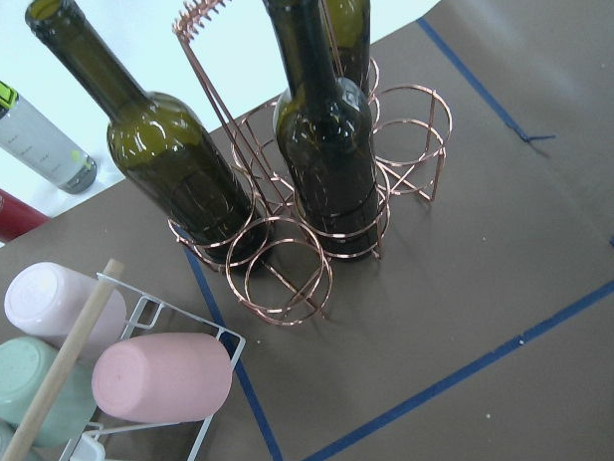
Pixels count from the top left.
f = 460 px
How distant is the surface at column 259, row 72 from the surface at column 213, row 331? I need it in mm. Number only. 367
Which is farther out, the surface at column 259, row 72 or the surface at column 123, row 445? surface at column 259, row 72
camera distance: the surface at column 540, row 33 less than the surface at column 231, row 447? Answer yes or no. No.
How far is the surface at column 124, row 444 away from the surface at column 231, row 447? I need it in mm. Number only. 114
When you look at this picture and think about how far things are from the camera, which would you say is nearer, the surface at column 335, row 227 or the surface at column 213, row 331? surface at column 335, row 227
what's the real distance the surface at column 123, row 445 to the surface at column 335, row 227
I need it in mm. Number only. 318
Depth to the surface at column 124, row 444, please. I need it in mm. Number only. 476
